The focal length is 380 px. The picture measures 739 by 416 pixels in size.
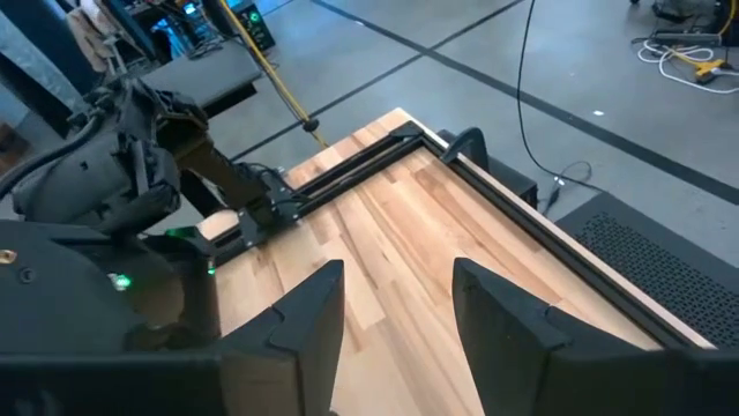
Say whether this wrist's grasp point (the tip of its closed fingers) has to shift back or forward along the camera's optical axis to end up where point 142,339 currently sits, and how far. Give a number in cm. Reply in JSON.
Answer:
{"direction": "forward", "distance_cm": 3.2}

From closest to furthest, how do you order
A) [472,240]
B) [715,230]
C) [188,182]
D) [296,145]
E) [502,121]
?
1. [472,240]
2. [188,182]
3. [715,230]
4. [502,121]
5. [296,145]

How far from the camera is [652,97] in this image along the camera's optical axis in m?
1.800

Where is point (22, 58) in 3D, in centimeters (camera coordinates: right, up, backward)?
(-384.9, 170.7, -417.0)

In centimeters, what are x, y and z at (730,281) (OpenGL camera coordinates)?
(57.2, -11.1, -58.3)

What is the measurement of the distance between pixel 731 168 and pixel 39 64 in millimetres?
6132

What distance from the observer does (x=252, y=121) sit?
3.091 metres

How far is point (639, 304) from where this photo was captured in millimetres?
442

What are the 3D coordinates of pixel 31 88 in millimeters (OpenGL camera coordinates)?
(-3807, 1393, -4231)

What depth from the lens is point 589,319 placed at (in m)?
0.465

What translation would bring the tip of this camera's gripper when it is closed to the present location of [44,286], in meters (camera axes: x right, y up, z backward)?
(-0.121, -0.007, -0.018)

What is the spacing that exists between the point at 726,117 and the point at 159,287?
2204 mm

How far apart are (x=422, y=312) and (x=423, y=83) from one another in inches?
91.94

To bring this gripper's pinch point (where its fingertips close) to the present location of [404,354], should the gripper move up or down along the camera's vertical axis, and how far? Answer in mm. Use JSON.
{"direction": "down", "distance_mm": 180}

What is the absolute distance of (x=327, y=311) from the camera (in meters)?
0.078

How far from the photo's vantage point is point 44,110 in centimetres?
432.7

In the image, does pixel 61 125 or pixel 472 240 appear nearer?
pixel 472 240

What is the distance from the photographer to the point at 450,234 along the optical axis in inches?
24.66

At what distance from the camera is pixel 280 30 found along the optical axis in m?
4.553

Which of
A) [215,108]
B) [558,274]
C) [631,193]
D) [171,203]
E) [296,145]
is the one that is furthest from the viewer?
[296,145]

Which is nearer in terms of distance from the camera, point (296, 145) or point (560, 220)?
point (560, 220)

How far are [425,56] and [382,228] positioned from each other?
2546 mm

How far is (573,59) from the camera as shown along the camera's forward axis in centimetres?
222.1

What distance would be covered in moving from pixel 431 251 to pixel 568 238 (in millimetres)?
203

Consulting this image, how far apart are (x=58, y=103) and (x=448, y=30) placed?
14.963ft

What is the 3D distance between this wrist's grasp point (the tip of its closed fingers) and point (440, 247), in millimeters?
521
